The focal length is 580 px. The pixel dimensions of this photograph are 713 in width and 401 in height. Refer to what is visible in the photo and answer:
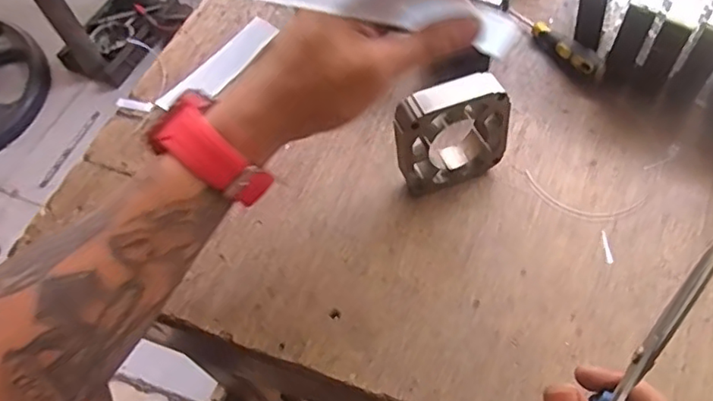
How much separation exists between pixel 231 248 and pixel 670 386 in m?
0.321

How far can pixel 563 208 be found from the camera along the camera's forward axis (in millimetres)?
429

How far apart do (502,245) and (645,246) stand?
0.352 ft

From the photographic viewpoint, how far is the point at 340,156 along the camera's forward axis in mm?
468

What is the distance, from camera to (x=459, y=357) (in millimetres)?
376

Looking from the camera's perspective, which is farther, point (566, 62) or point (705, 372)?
point (566, 62)

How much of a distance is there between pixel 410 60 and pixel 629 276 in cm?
22.2

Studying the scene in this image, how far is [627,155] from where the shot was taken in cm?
44.6

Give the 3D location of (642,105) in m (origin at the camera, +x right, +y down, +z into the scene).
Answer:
(0.245, -0.083, 0.475)

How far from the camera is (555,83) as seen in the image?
491 mm

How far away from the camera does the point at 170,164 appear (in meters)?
0.326

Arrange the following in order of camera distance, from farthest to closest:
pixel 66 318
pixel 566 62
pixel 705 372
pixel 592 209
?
pixel 566 62 > pixel 592 209 > pixel 705 372 > pixel 66 318

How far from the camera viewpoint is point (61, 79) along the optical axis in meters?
1.470

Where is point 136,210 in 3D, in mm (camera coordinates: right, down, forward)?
(-111, 6, 323)

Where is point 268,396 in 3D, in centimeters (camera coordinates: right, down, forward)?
(-13.3, 30.6, 91.1)

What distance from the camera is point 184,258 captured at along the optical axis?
0.342m

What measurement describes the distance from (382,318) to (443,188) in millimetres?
114

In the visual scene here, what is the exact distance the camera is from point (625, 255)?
0.400 m

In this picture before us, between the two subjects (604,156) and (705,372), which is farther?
(604,156)

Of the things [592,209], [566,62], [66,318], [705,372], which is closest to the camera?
[66,318]

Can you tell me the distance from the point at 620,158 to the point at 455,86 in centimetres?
16.0

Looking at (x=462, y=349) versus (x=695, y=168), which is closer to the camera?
(x=462, y=349)

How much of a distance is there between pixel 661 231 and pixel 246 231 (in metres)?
0.309
